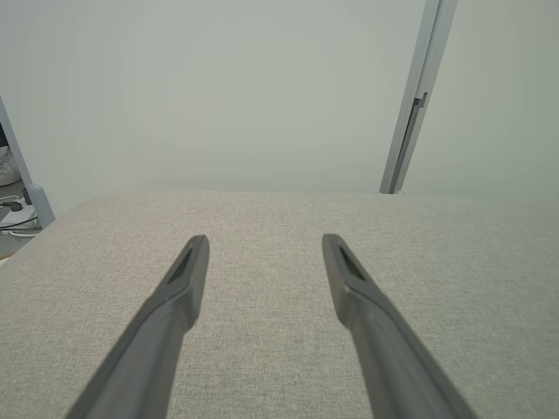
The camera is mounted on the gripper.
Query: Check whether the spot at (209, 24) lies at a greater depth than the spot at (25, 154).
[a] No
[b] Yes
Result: [a] No
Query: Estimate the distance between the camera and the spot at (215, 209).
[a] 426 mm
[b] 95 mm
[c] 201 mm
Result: [a] 426 mm
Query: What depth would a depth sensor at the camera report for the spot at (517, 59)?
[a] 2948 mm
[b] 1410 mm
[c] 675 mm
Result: [c] 675 mm
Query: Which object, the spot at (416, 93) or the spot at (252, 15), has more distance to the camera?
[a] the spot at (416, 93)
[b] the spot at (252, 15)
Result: [a] the spot at (416, 93)
